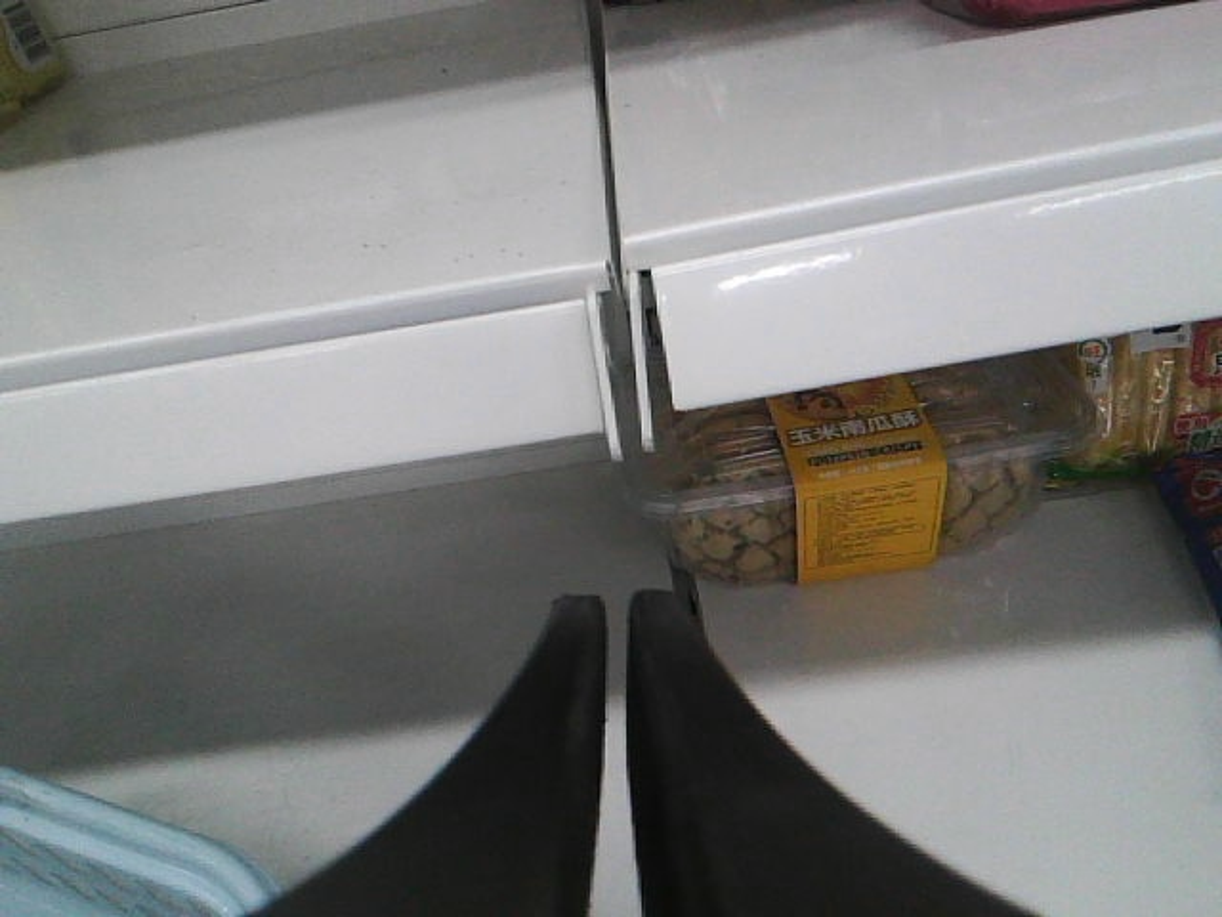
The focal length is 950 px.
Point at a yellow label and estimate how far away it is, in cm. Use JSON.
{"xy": [863, 449], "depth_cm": 46.7}
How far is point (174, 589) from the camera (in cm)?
62.0
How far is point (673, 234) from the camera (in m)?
0.188
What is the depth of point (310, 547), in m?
0.628
